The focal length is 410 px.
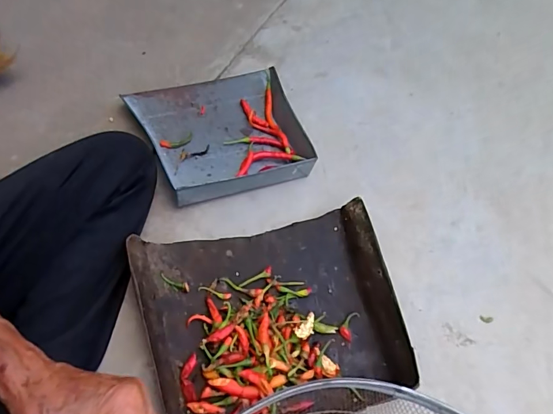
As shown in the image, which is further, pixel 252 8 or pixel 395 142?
pixel 252 8

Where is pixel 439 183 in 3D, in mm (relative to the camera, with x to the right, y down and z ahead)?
(272, -42, 734)

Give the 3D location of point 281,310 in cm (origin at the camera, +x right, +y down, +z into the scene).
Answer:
(0.3, 13.8, 56.4)

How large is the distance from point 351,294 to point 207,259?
0.691ft

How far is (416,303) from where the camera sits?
61.7 cm

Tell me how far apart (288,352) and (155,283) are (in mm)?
195

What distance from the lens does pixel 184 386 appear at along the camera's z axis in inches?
19.56

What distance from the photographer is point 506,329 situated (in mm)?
624

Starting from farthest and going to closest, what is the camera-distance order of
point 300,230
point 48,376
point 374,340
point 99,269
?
point 300,230, point 374,340, point 99,269, point 48,376

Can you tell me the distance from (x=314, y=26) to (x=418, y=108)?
12.66 inches

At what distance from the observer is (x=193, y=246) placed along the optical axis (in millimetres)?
596

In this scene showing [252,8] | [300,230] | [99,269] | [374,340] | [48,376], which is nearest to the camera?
[48,376]

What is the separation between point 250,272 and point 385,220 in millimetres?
246

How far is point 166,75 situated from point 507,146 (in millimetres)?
668

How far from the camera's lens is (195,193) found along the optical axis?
620 mm

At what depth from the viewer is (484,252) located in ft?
2.262

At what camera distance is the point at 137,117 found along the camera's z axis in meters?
0.708

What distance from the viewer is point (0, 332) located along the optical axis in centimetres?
29.6

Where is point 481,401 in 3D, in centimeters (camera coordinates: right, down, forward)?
(25.3, 24.3, 57.2)

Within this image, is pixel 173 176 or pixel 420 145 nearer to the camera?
pixel 173 176

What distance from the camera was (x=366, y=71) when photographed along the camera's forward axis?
85.8 cm

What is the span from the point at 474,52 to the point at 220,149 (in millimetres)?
620

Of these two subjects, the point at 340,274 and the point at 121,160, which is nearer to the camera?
the point at 121,160
